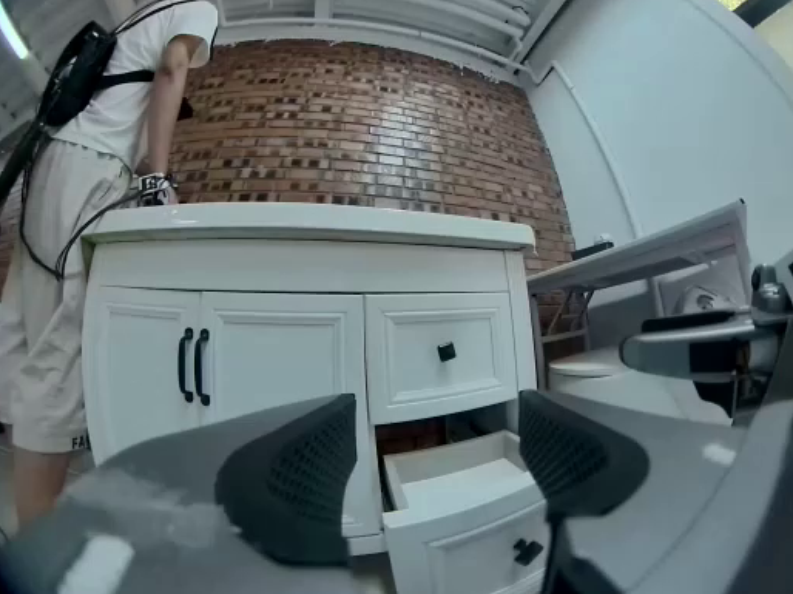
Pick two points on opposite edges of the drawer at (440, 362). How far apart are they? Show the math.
Actual span ≈ 20.9 cm
Edge pixels: (437, 295), (443, 414)
Span in the image = √((443 - 437)² + (414 - 295)²) = 119 px
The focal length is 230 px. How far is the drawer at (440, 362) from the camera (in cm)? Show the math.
Distance from the camera = focal length × actual span / span in the image = 230 × 20.9 / 119 = 40.4 cm
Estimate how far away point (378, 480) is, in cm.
30.5
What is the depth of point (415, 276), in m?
0.412
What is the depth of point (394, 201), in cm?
93.6
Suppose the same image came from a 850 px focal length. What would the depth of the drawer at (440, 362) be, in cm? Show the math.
Distance from the camera = focal length × actual span / span in the image = 850 × 20.9 / 119 = 149.3 cm
